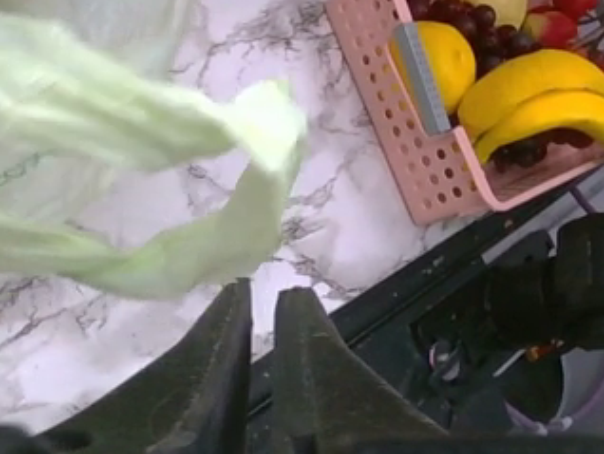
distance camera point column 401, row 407 Estimated at 8.6 centimetres.
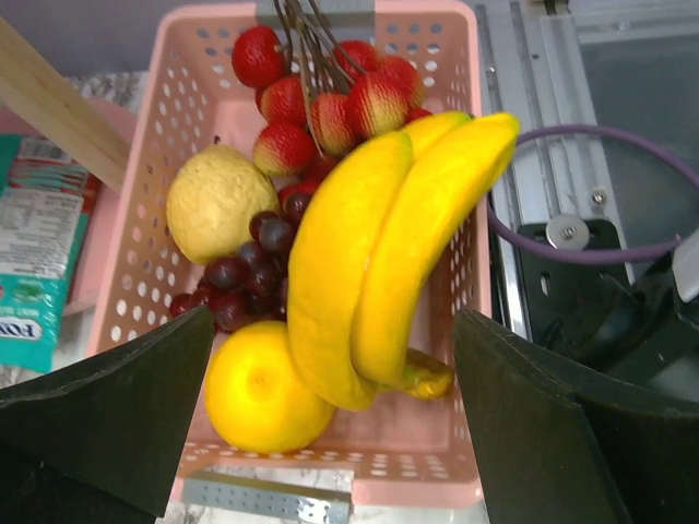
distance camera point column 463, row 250 Estimated at 25.3 centimetres.
